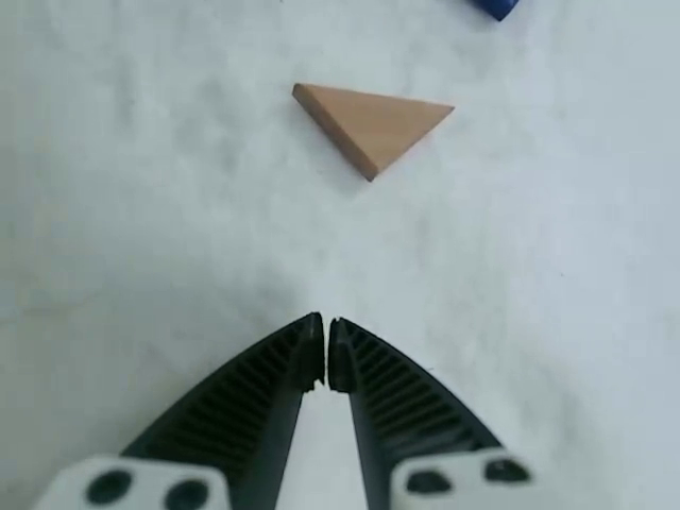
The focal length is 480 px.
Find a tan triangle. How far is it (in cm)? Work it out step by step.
Pixel: (372, 126)
Endpoints: (361, 174), (373, 93)
Size in pixels = √((373 − 361)² + (174 − 93)²) = 82 px
Physical size ≈ 2.6 cm
Distance = focal length × physical size ÷ size in pixels = 480 × 2.6 ÷ 82 = 15.2 cm
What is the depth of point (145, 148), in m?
0.14
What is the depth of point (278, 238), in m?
0.15
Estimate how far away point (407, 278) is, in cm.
15.7
